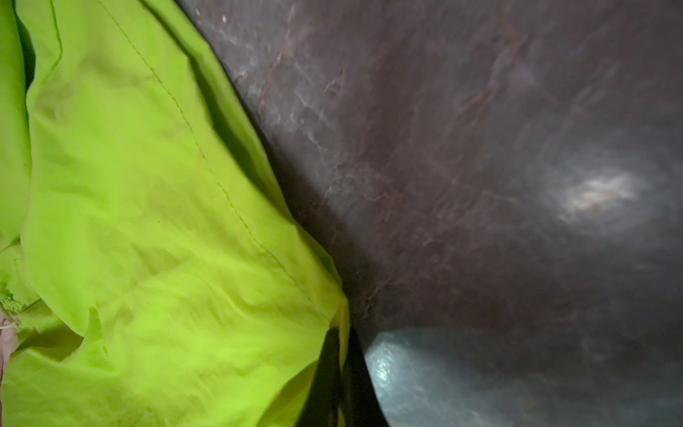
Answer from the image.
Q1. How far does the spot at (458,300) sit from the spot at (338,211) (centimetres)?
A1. 4.8

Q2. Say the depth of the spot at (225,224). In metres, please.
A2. 0.109

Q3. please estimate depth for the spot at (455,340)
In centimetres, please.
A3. 8.0

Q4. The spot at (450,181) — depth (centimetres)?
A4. 6.9

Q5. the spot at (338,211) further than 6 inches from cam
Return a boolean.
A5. false

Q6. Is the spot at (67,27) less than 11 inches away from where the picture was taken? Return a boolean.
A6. true

